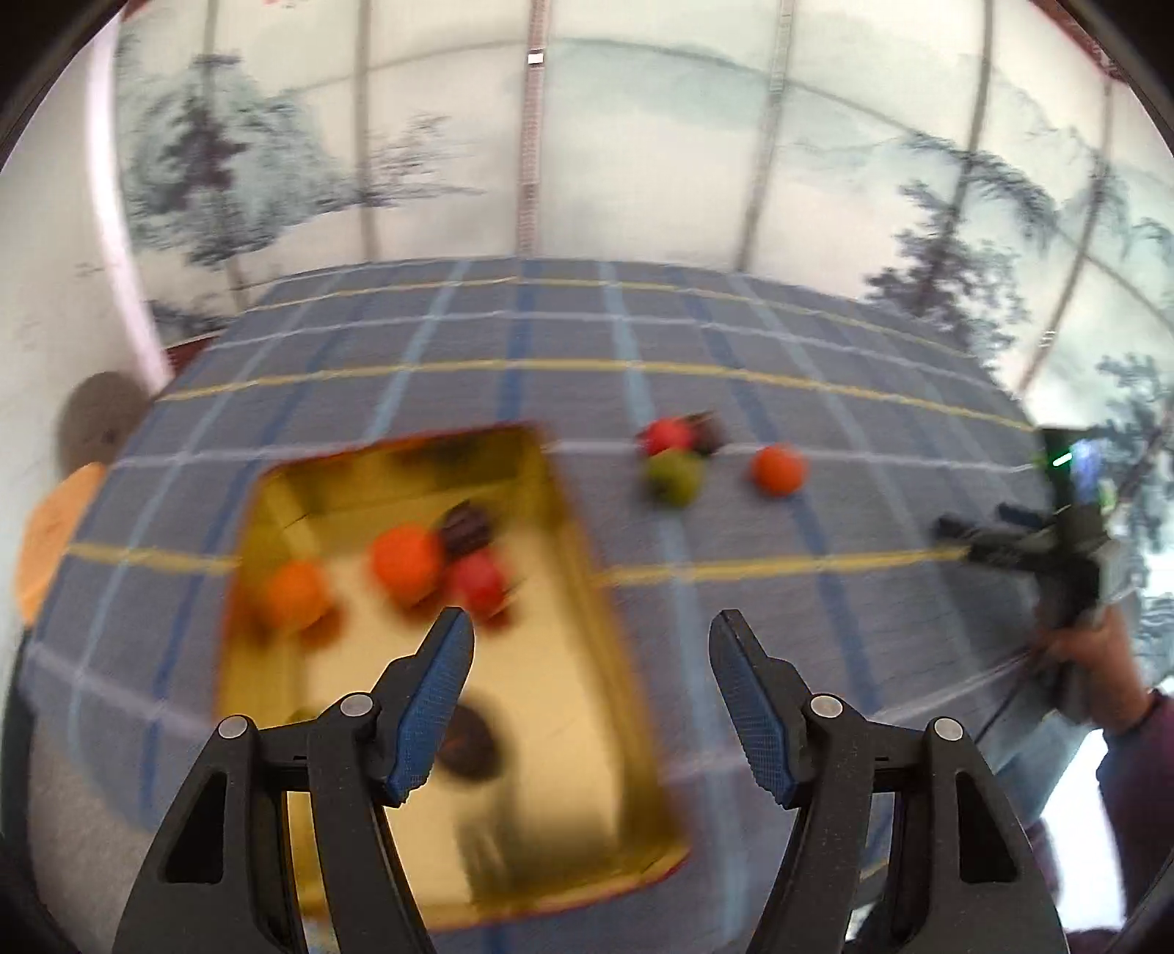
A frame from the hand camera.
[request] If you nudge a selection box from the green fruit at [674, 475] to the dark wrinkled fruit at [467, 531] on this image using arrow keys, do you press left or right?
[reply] Left.
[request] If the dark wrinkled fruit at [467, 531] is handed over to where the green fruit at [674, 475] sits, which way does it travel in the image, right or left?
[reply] Right.
